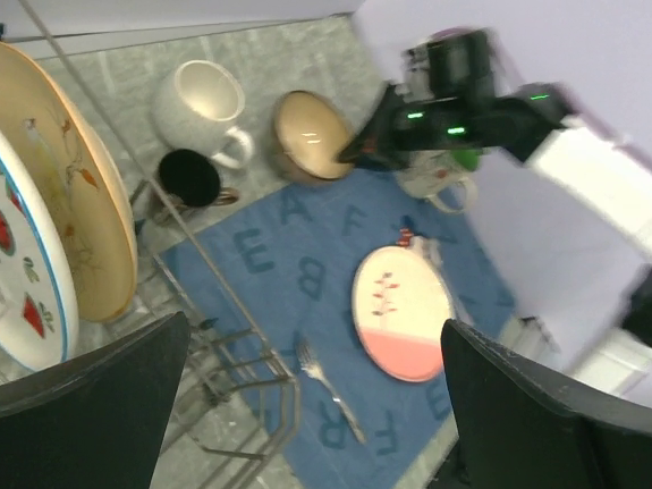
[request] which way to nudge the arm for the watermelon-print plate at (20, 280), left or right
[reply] Left
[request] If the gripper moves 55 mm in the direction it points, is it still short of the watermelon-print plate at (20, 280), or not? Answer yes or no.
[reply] Yes
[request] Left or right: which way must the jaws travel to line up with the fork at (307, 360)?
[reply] Left
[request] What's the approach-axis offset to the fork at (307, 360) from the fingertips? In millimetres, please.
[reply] Approximately 195 mm
